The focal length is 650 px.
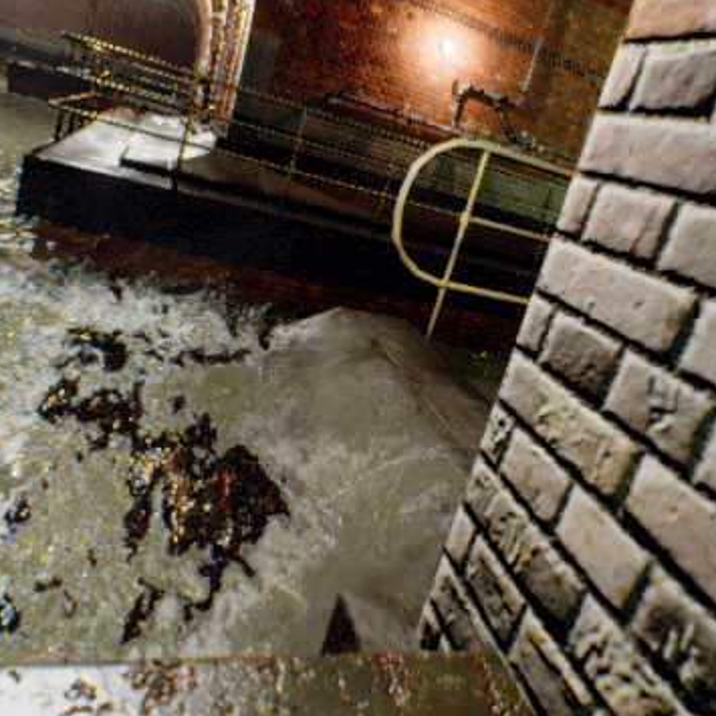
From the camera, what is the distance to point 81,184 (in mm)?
7128

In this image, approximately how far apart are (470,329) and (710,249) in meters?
8.66

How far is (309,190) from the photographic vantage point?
30.9 ft

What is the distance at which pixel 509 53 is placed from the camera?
10001 millimetres

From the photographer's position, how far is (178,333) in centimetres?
815

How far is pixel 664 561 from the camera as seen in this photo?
2.27ft

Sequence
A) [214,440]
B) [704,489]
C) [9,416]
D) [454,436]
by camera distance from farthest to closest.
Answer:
[9,416] → [214,440] → [454,436] → [704,489]

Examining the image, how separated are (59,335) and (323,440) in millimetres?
6359

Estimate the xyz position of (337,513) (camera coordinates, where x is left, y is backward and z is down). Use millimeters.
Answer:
(51, -2024, 456)

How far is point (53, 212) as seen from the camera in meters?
7.17

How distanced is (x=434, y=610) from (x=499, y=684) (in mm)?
243

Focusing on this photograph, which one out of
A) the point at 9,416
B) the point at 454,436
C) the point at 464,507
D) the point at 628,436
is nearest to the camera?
the point at 628,436

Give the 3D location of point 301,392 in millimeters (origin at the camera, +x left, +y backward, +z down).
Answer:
(224, -2754, 128)

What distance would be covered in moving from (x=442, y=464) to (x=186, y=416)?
1.05 m

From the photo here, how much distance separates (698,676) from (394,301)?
8178 mm

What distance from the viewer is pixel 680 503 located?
679 millimetres

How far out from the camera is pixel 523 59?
10098 millimetres

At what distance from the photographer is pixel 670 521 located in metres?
0.69

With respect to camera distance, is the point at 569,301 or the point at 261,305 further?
the point at 261,305

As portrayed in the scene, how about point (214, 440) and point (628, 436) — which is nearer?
point (628, 436)

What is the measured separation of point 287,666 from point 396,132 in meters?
10.1

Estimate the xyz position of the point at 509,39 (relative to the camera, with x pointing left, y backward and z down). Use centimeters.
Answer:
(-249, -989, -523)

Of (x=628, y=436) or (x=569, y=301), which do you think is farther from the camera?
(x=569, y=301)
